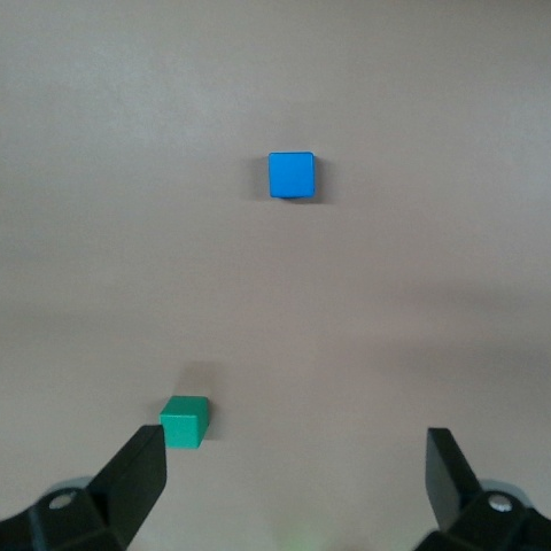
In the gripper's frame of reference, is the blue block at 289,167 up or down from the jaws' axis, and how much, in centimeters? 14.3 centimeters up
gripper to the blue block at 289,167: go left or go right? Left
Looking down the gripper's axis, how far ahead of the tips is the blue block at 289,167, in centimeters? 35.3 centimeters
